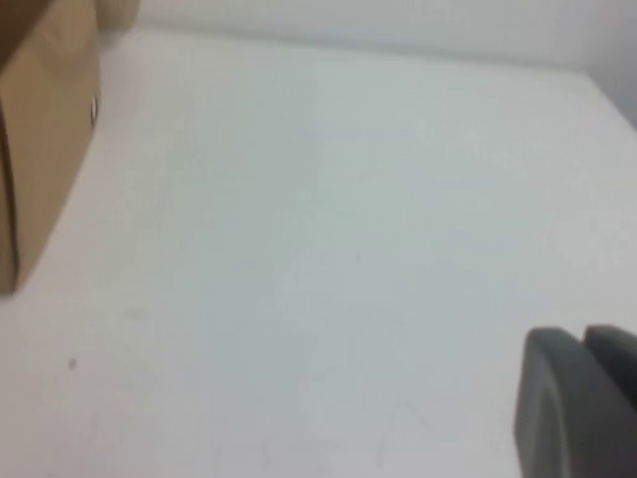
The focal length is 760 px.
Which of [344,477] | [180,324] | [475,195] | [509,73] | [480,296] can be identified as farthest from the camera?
[509,73]

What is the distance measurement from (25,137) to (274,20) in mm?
447

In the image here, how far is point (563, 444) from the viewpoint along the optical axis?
0.094m

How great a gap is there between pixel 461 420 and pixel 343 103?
36.7 cm

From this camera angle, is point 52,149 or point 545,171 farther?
point 545,171

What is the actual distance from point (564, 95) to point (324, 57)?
0.240 m

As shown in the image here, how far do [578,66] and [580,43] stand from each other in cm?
2.5

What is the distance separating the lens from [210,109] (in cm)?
62.7

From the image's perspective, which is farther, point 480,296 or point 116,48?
point 116,48

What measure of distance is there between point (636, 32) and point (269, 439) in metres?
0.645

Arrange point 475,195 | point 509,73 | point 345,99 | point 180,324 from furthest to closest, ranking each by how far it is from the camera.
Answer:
point 509,73, point 345,99, point 475,195, point 180,324

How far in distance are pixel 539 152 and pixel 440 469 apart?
37.2 cm

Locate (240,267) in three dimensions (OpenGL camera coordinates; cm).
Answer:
(-4.7, -1.7, -45.4)

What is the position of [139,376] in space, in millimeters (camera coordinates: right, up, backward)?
(-87, -67, -368)

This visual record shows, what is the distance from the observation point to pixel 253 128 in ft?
2.001

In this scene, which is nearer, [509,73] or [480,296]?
[480,296]

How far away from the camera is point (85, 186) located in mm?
501

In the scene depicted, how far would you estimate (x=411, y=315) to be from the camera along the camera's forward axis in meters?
0.441

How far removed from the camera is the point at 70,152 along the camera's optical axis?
0.468 meters

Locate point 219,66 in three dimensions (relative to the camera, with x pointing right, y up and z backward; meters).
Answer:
(-0.092, 0.160, -0.702)

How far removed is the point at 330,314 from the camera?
0.431 metres

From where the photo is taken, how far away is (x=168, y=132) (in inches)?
22.92

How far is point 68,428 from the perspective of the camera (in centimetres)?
33.5
